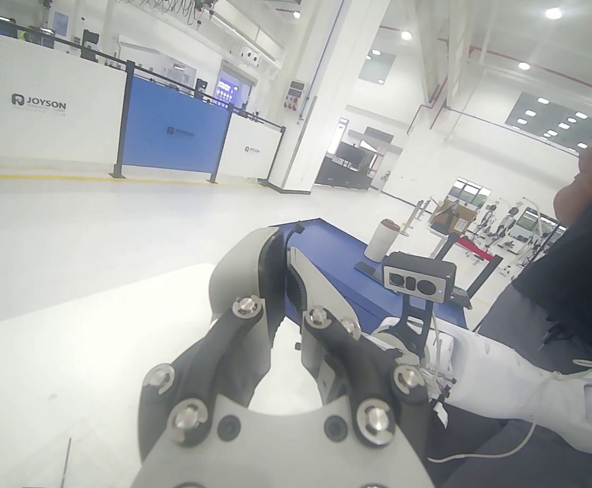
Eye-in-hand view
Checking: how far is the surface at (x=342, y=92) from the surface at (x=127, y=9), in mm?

~3816 millimeters

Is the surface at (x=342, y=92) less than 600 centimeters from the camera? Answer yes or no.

yes

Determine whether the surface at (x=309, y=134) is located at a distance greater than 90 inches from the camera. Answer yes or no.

yes

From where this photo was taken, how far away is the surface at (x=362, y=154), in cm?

632.5 centimeters, roughly.

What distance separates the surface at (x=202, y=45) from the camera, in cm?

Close to 465.9 centimeters.

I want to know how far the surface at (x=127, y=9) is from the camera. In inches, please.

I'd say 151.3 inches.

